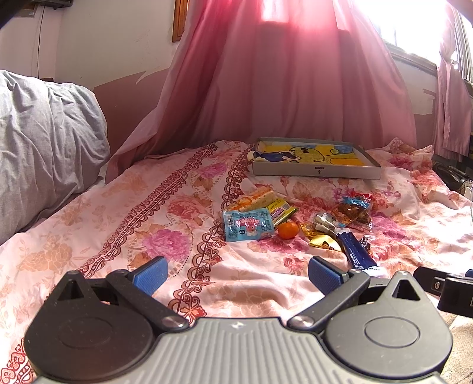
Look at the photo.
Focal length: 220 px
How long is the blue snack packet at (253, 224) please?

3.5 inches

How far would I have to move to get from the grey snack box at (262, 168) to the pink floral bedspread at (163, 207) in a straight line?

10.1 inches

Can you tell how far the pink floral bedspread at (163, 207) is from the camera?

18.3 inches

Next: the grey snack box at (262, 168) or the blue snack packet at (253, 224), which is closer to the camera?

the blue snack packet

